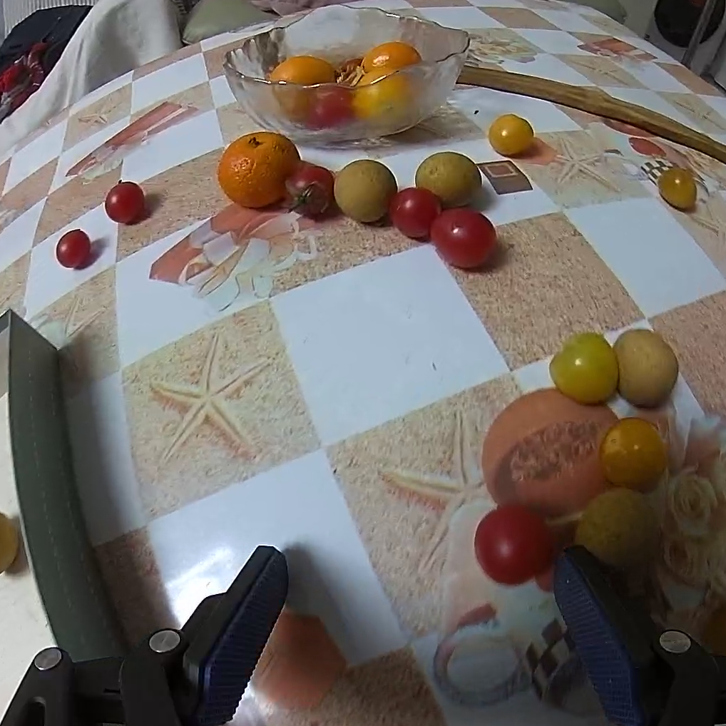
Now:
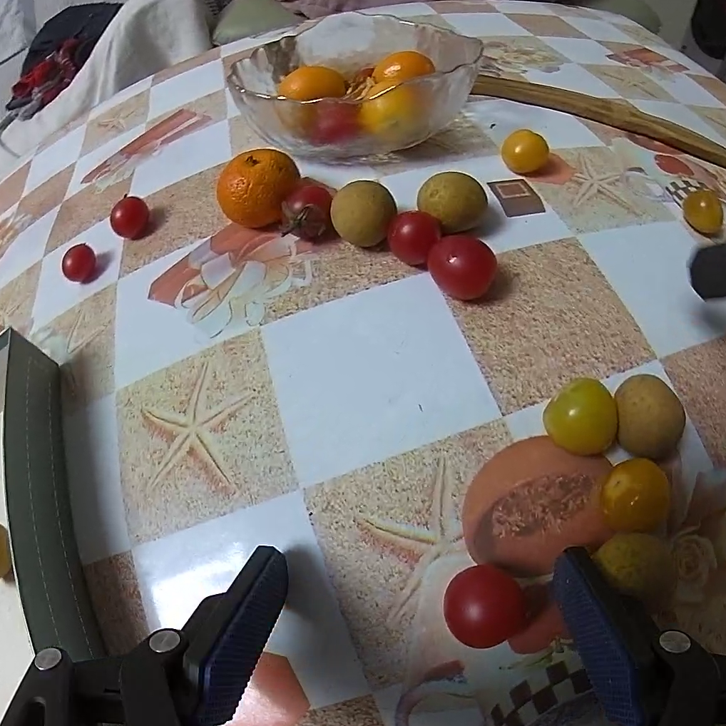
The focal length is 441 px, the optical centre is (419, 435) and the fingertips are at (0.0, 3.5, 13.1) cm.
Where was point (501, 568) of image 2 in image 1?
[523, 509]
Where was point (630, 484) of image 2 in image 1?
[624, 442]
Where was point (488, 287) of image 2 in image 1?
[488, 256]
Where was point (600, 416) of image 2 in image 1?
[603, 363]
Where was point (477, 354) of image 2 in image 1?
[482, 316]
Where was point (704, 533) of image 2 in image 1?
[702, 474]
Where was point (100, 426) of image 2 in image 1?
[105, 405]
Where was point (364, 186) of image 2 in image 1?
[366, 165]
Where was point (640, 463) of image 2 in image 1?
[633, 421]
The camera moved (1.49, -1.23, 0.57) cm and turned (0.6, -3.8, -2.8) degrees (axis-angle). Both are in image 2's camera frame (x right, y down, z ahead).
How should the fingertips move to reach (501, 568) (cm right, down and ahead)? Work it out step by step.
Match in image 1: (523, 509)
Lens distortion: small
Without the rotation = (523, 509) rotated by (-0.6, 3.8, 2.8) degrees = (551, 521)
Disparity in x = 551 − 501 = 50 px
Pixels from centre = 551 − 419 = 132 px
Depth = (focal length × move right − pixels from centre × move ahead) ÷ disparity = (441 × 1.49 − 132 × 0.57) ÷ 50 = (657.09 − 75.24) ÷ 50 = 581.85 ÷ 50 = 11.6 cm
Right of the camera ≈ 2.2 cm
Down from the camera ≈ 3.7 cm
From the fingertips = (right, down, depth) − fingertips = (2.2, 3.7, 11.6) − (0.0, 3.5, 13.1) = (2.2, 0.2, -1.5) cm
Would closing now pinch that exact spot? maybe
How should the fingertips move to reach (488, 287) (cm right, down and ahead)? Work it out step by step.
Match in image 1: (488, 256)
Lens distortion: small
Without the rotation = (488, 256) rotated by (-0.6, 3.8, 2.8) degrees = (527, 263)
Disparity in x = 527 − 488 = 39 px
Pixels from centre = 527 − 419 = 108 px
Depth = (focal length × move right − pixels from centre × move ahead) ÷ disparity = (441 × 1.49 − 108 × 0.57) ÷ 39 = (657.09 − 61.56) ÷ 39 = 595.53 ÷ 39 = 15.3 cm
Right of the camera ≈ 2.5 cm
Down from the camera ≈ -5.4 cm
From the fingertips = (right, down, depth) − fingertips = (2.5, -5.4, 15.3) − (0.0, 3.5, 13.1) = (2.5, -8.9, 2.2) cm
Would closing now pinch that exact spot? no
